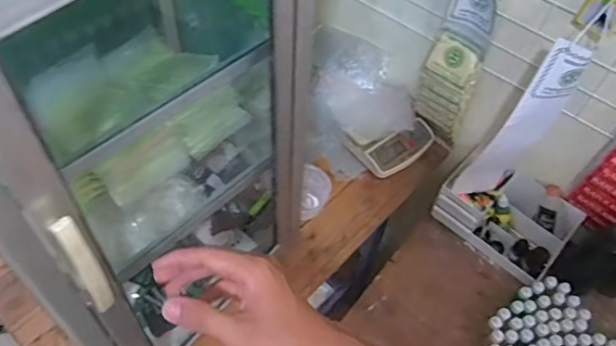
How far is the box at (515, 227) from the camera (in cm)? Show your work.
Edge pixels: (447, 181), (555, 258)
True size ≈ 25.7 cm
Apparent size = sqrt((555 - 447)^2 + (258 - 181)^2) = 133 px
Focal length ≈ 520 px
Distance = focal length * true size / apparent size = 520 * 25.7 / 133 = 100.5 cm
